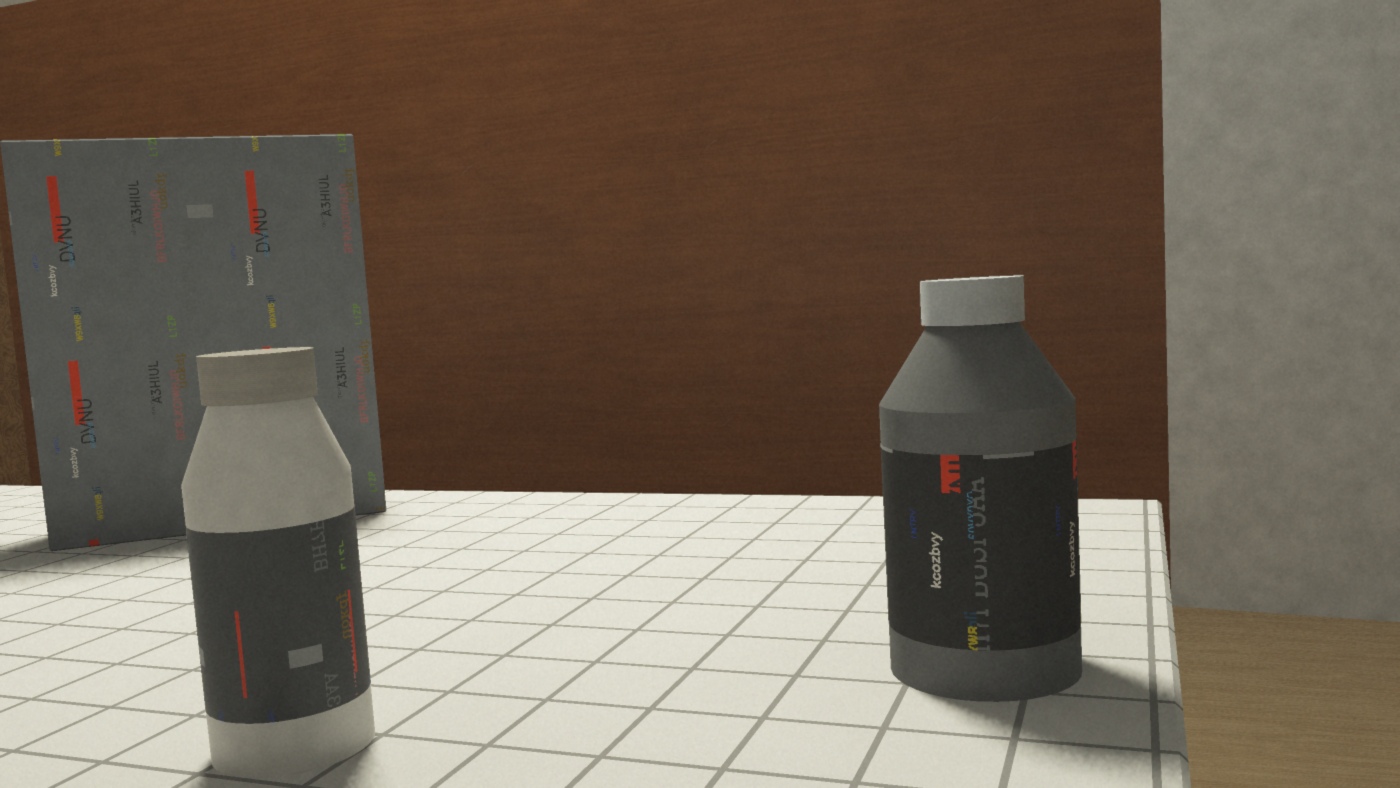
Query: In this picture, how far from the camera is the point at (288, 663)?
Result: Roughly 30.4 centimeters from the viewpoint.
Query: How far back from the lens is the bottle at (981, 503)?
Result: Roughly 32.2 centimeters.
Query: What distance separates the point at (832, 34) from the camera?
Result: 87.4 centimeters.
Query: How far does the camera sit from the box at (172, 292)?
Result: It's roughly 61.8 centimeters from the lens.
